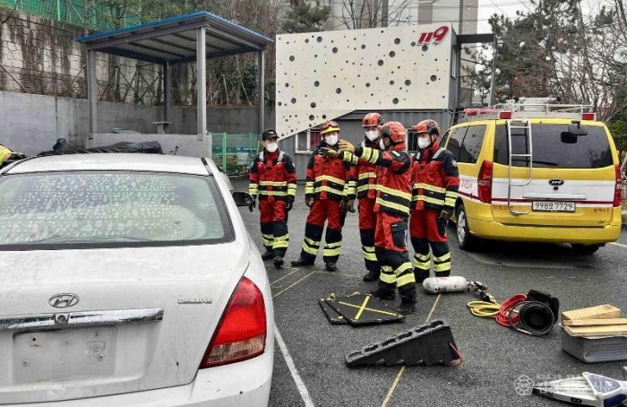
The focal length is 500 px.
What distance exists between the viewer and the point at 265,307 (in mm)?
2227

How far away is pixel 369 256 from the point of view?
19.2 ft

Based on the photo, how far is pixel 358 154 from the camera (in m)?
4.48

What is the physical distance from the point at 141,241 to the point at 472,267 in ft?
16.7

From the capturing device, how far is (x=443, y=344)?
357 centimetres

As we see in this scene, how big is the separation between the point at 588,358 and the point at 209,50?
46.4 feet

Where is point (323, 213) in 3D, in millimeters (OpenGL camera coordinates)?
(130, -130, -6297)

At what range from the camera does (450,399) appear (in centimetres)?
318

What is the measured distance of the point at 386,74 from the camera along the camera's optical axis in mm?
16422

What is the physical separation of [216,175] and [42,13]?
1467 centimetres

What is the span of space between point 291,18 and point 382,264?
2168 cm

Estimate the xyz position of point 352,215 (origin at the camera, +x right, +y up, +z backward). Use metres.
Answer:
(0.87, -0.27, -11.12)

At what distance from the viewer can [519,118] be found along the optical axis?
6.47 m

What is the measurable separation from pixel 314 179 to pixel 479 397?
3.59 meters

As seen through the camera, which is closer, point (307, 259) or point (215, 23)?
point (307, 259)

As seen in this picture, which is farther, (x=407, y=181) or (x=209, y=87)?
(x=209, y=87)

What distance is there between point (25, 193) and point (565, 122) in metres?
6.13

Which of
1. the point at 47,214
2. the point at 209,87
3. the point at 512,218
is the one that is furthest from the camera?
the point at 209,87

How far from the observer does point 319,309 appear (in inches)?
189

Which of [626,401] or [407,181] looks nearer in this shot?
[626,401]

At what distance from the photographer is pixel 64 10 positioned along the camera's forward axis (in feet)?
51.1

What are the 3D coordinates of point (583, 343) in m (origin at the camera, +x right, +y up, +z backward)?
(1.99, -1.03, -3.67)

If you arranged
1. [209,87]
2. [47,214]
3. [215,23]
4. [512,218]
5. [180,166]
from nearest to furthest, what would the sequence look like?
[47,214], [180,166], [512,218], [215,23], [209,87]
